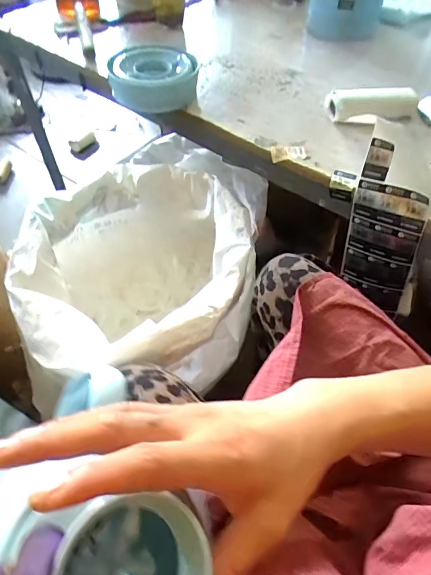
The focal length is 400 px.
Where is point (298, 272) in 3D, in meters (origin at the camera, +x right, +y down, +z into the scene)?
(0.106, -0.019, 0.516)

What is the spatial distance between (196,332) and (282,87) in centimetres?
51.5

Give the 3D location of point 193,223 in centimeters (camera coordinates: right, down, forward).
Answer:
(-3.8, -11.0, 68.8)

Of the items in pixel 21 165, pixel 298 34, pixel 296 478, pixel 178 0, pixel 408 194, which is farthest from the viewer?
pixel 21 165

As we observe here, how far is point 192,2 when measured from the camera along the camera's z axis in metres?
1.01

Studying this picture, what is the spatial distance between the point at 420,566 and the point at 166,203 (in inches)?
22.57

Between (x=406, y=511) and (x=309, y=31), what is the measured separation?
1.00 m

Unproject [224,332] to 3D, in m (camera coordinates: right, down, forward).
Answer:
(0.013, 0.065, 0.592)

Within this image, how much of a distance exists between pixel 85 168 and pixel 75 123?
0.805ft

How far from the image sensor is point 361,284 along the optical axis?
648mm

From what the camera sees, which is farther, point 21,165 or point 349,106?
point 21,165

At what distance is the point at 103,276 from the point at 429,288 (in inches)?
33.82

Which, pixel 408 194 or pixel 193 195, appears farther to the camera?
pixel 193 195

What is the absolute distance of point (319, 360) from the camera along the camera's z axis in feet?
1.55

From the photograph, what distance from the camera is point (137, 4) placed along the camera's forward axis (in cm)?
92.4

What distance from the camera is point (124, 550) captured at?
0.688ft

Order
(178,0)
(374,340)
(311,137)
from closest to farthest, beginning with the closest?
1. (374,340)
2. (311,137)
3. (178,0)

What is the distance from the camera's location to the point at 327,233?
1.25 meters

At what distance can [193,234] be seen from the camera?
69.9 cm

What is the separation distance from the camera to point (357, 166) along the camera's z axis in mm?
599

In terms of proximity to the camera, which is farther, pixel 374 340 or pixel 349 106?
pixel 349 106

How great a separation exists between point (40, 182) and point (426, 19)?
1213 mm

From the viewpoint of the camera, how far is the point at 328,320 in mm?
481
